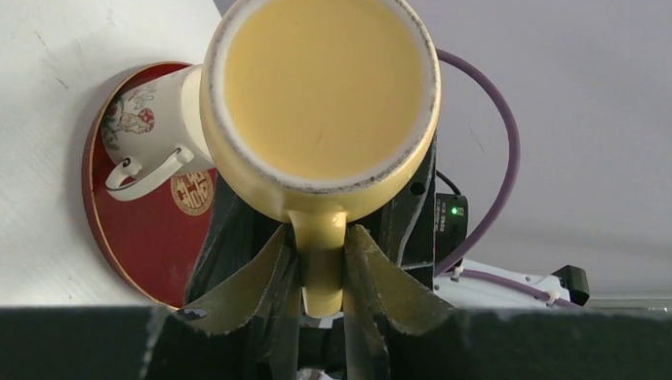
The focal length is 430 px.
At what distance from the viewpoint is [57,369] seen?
0.101ft

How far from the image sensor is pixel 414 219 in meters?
0.22

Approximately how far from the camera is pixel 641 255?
75.8 centimetres

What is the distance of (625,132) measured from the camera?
620mm

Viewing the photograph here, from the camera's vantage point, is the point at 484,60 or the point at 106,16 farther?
the point at 484,60

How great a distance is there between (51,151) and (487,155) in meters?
0.61

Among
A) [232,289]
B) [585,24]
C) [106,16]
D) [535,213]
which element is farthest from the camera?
[535,213]

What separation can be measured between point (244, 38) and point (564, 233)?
814 mm

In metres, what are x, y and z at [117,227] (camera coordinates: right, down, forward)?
(-0.221, 0.038, 0.425)

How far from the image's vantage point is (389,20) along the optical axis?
90 mm

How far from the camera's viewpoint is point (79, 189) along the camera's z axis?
396 millimetres

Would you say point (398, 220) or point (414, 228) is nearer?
point (398, 220)

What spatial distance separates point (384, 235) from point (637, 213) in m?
0.70

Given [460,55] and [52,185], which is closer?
[52,185]

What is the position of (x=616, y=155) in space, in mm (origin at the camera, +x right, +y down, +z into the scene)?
(431, -53, 648)

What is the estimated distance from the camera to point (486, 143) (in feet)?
2.29

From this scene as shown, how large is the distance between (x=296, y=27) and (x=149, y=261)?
427 millimetres

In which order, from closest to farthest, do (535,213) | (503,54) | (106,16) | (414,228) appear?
(414,228)
(106,16)
(503,54)
(535,213)

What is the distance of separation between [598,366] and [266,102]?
0.07 metres

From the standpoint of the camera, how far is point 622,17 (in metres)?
0.53

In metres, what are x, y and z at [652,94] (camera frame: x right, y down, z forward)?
(0.436, -0.132, 0.576)

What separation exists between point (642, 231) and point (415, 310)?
828 millimetres

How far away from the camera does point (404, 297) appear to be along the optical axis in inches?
3.21
